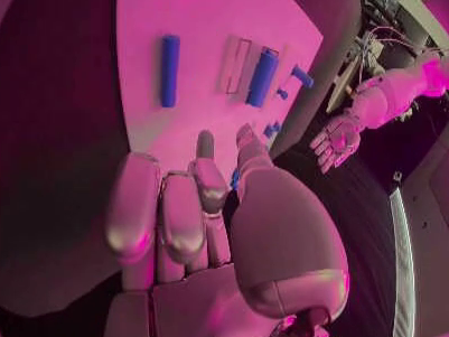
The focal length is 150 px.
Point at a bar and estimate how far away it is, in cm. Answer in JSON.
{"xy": [170, 71], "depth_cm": 10.2}
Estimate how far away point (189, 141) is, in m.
0.188
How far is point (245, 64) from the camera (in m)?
0.168
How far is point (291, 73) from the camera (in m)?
0.253
